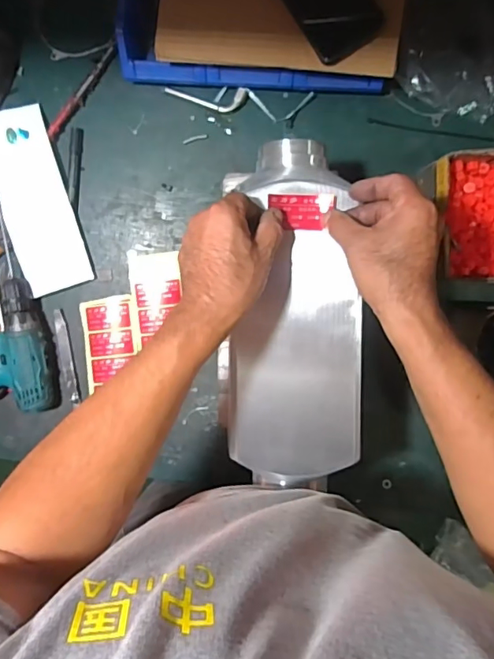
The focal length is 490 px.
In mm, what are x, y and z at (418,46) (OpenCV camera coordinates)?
(228, -376, 640)

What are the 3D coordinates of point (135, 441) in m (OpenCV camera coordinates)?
(-0.083, 0.082, 0.367)

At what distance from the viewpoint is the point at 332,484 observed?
0.718 m

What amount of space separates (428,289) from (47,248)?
1.690ft

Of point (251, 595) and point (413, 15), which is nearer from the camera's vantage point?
point (251, 595)

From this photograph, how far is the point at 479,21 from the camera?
2.034 ft

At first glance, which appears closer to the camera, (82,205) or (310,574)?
(310,574)

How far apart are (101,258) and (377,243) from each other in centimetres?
42.5

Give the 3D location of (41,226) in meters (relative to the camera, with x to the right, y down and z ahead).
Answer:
(-0.291, -0.146, 0.668)

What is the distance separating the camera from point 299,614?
0.876 ft

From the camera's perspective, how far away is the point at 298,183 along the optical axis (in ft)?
1.590

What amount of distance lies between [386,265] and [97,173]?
1.512 ft

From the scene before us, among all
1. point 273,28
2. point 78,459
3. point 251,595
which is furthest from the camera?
point 273,28

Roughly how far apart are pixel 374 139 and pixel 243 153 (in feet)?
0.587

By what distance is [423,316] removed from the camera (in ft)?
1.278

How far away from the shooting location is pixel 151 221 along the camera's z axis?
0.682 m

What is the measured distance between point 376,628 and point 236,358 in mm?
293

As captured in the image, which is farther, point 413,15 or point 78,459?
point 413,15

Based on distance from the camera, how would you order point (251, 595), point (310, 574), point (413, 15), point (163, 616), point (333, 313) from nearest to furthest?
point (163, 616), point (251, 595), point (310, 574), point (333, 313), point (413, 15)

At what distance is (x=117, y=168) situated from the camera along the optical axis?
26.53 inches

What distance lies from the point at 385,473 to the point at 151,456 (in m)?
0.430

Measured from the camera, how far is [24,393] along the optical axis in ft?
2.178

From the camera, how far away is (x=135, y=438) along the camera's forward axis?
367mm
